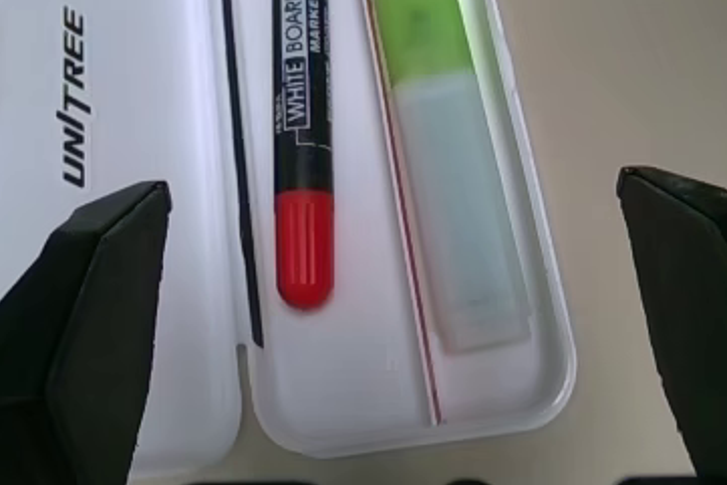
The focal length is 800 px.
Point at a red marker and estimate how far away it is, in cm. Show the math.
Position in the image: (305, 139)
Endpoints: (272, 119), (329, 118)
Size in the image = √((329 − 272)² + (119 − 118)²) = 57 px
Actual size ≈ 1.7 cm
Depth = focal length × actual size ÷ size in the image = 800 × 1.7 ÷ 57 = 23.9 cm
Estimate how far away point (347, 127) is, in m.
0.245
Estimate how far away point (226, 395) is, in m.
0.214
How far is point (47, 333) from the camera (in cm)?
8.5
